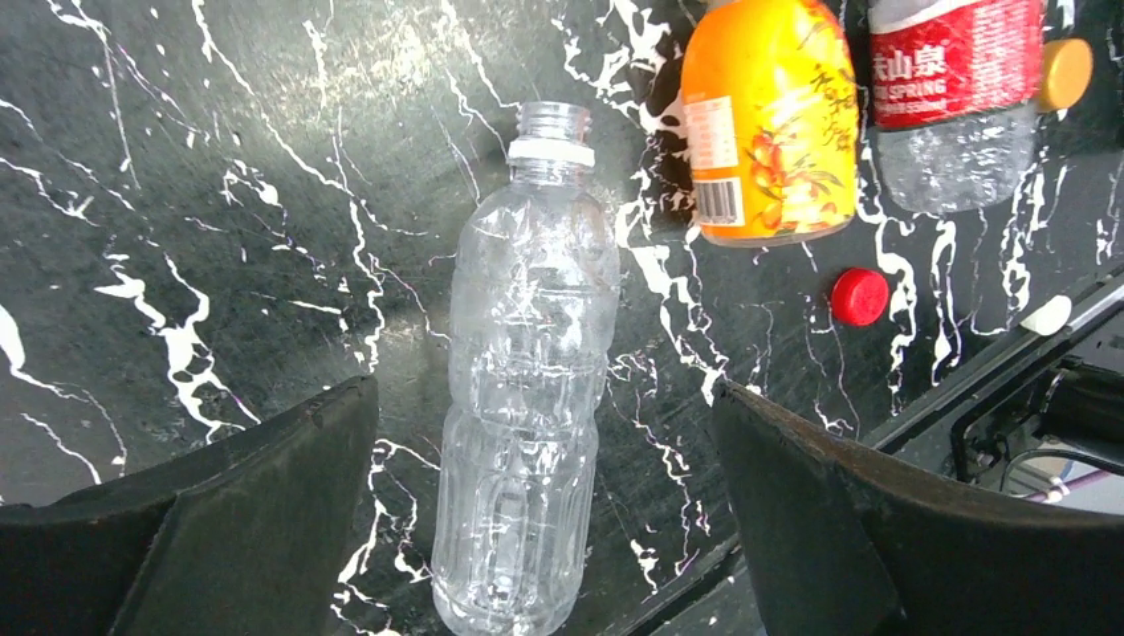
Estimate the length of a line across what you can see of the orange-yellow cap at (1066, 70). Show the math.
True size ≈ 3.9 cm
Endpoints: (1063, 109), (1069, 39)
Size in the image = √((1069 − 1063)² + (109 − 39)²) = 70 px
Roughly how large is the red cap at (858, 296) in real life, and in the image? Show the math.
True size ≈ 3.5 cm
Endpoints: (830, 292), (888, 302)
Size in the image = √((888 − 830)² + (302 − 292)²) = 59 px
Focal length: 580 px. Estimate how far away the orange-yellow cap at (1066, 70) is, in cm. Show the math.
Depth = focal length × true size ÷ size in the image = 580 × 3.9 ÷ 70 = 32.3 cm
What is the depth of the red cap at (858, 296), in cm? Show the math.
Depth = focal length × true size ÷ size in the image = 580 × 3.5 ÷ 59 = 34.4 cm
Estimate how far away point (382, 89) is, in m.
0.209
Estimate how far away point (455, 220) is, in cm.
23.2
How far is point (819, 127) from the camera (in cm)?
21.1
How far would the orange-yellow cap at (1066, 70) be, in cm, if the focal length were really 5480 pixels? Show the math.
Depth = focal length × true size ÷ size in the image = 5480 × 3.9 ÷ 70 = 305.3 cm
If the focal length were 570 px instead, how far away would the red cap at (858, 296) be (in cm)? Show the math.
Depth = focal length × true size ÷ size in the image = 570 × 3.5 ÷ 59 = 33.8 cm
